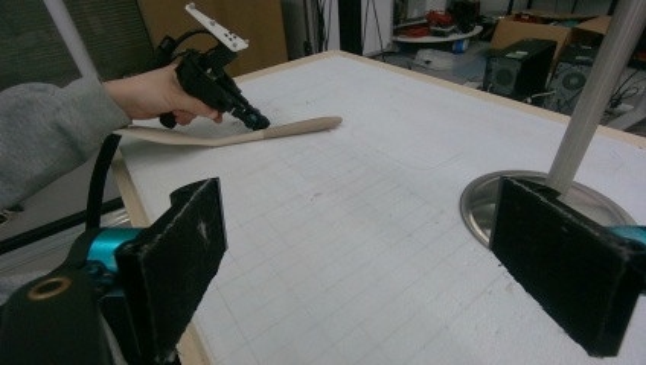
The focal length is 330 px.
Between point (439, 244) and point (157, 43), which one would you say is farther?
point (157, 43)

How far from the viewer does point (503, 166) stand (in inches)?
15.03

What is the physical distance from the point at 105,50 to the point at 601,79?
9.216ft

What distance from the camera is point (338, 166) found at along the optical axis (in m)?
0.41

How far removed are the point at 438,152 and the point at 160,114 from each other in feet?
1.21

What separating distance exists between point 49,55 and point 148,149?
95.69 inches

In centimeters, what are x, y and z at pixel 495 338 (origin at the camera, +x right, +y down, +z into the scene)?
(11.8, 10.7, 22.5)

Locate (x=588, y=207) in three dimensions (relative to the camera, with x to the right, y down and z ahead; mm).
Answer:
(251, 24, 311)

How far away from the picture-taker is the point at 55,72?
2247 millimetres

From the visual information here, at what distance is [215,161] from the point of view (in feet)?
1.46

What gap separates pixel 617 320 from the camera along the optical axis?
63 millimetres

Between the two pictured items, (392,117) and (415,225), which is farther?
(392,117)

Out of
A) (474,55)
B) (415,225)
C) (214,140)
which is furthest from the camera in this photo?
(474,55)

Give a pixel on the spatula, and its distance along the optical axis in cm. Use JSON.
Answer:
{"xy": [252, 136], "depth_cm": 47.6}

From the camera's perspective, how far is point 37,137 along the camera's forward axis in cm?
35.9

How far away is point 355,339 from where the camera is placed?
0.23 m

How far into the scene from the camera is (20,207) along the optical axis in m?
1.50

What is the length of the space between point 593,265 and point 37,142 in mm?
473
